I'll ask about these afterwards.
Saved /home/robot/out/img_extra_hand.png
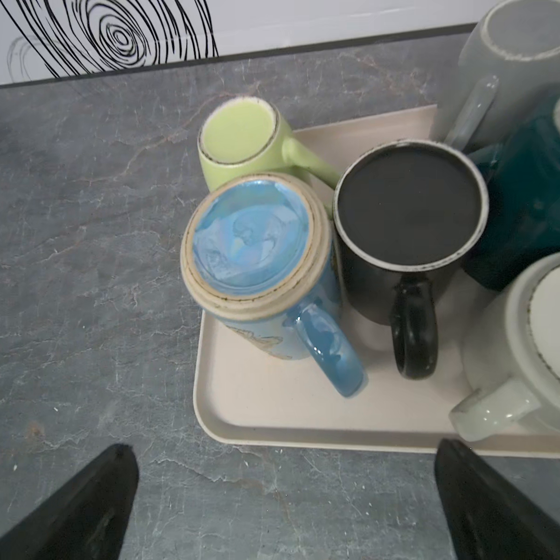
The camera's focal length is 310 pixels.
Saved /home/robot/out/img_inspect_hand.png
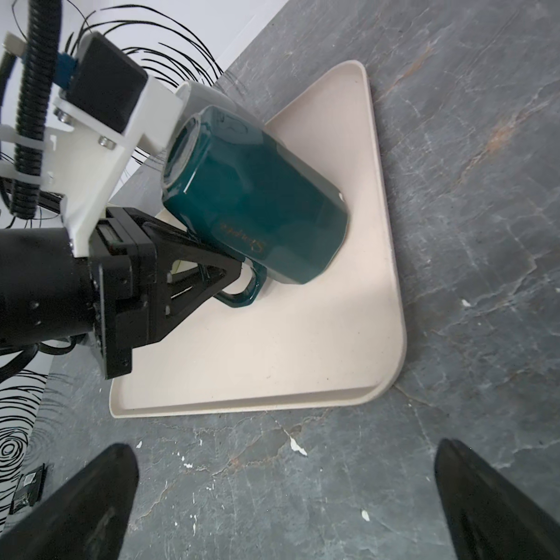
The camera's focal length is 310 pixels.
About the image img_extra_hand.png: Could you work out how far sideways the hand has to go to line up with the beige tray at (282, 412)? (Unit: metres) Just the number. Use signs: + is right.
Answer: -0.004
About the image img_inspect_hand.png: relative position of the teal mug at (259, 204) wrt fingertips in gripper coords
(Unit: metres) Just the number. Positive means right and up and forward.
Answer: -0.017, +0.042, +0.122
